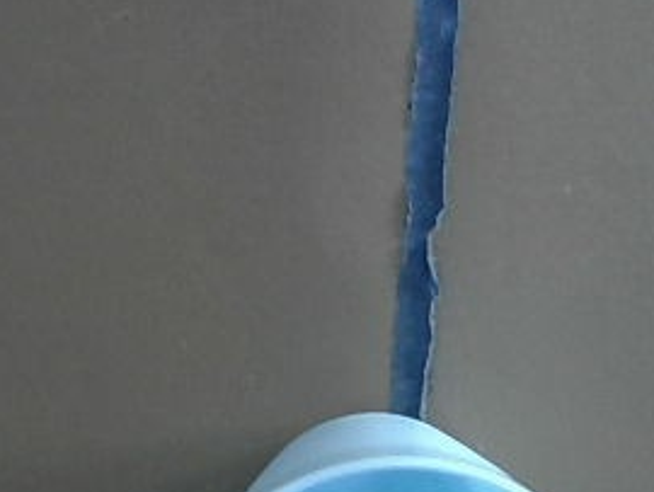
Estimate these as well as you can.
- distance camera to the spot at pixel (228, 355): 0.253 meters
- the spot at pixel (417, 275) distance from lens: 0.252 meters
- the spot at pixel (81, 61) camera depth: 0.248 meters
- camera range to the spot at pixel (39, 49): 0.248 meters
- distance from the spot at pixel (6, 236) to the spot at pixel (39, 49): 0.042 meters
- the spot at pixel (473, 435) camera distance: 0.255 meters
